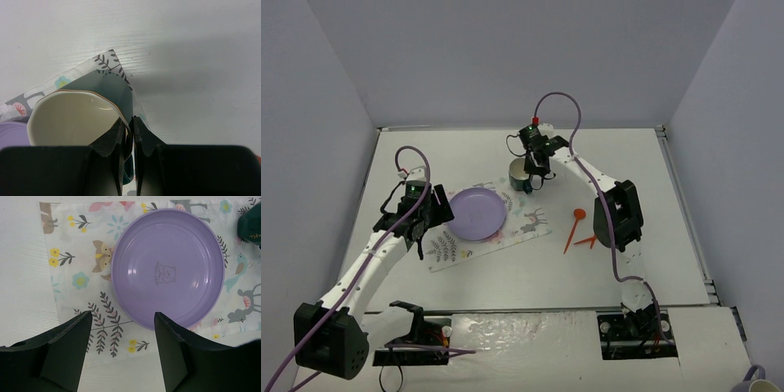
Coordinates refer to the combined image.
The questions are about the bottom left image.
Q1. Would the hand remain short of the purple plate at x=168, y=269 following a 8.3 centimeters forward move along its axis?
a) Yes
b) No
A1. a)

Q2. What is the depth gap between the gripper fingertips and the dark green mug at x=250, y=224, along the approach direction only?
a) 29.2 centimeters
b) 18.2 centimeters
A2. b)

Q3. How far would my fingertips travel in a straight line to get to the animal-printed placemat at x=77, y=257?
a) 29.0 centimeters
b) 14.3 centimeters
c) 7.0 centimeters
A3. b)

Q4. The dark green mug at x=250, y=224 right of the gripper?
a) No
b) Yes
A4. b)

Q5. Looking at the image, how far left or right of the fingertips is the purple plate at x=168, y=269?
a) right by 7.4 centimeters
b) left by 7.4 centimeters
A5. a)

